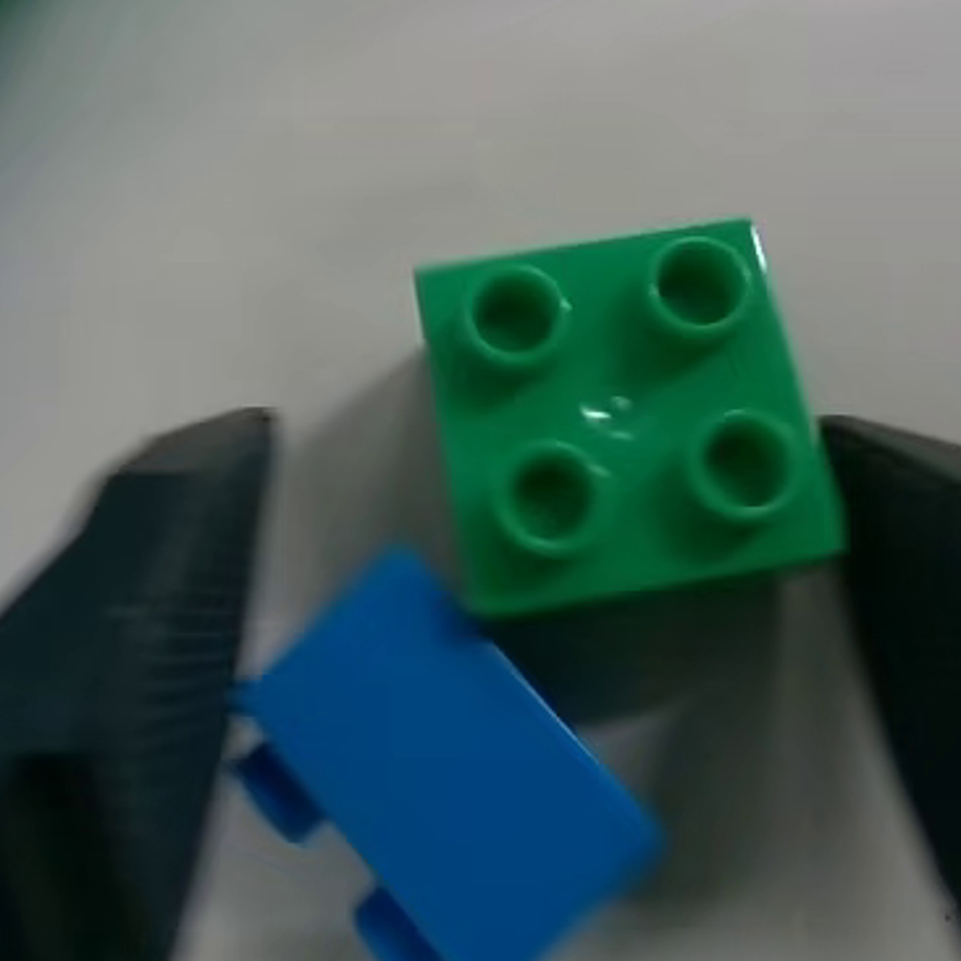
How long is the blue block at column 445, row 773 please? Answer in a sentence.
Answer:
I make the blue block at column 445, row 773 about 3 cm.
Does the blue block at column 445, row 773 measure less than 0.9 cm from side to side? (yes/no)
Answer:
no
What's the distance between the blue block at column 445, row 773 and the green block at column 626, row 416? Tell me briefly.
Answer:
Roughly 3 cm.
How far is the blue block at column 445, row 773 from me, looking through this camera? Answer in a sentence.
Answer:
The blue block at column 445, row 773 sits about 9 cm away.
